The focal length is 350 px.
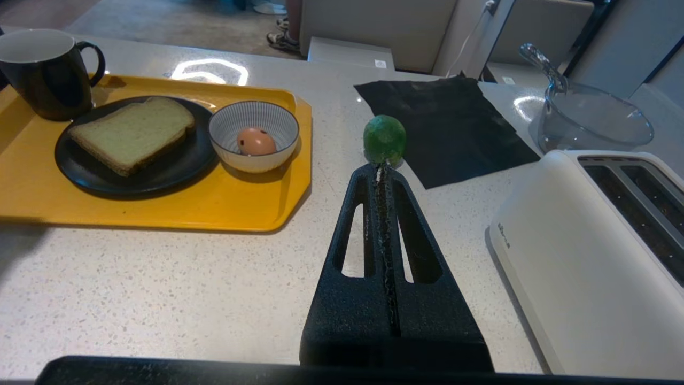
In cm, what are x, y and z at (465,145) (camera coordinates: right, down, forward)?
(20.7, -8.2, 57.3)

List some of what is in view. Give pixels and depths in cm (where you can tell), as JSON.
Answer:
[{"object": "white toaster", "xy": [593, 251], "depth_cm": 28.6}, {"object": "black mug", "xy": [45, 72], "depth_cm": 43.0}, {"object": "lime", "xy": [384, 139], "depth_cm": 48.0}, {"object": "glass bowl", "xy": [593, 120]}, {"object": "pale green bread", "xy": [132, 131], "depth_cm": 46.1}, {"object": "spotted egg", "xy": [256, 141], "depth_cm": 44.9}]

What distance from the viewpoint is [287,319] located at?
343 mm

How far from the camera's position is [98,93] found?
53.6 cm

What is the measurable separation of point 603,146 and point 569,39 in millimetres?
2143

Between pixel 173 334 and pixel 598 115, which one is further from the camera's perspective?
pixel 598 115

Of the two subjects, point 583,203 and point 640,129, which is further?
point 640,129

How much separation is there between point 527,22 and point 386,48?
2.857ft

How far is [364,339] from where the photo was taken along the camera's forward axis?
7.1 centimetres

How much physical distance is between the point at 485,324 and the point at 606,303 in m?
0.123

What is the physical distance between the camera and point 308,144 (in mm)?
475

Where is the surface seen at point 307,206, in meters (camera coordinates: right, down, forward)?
(-0.045, 0.015, 0.444)

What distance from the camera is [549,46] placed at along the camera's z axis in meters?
2.140

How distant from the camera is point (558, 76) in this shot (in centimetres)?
60.5

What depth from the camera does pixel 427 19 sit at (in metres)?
1.980

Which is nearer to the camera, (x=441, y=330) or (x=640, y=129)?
(x=441, y=330)

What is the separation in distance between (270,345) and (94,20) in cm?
298.4

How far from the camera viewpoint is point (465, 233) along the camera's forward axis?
45.0 cm
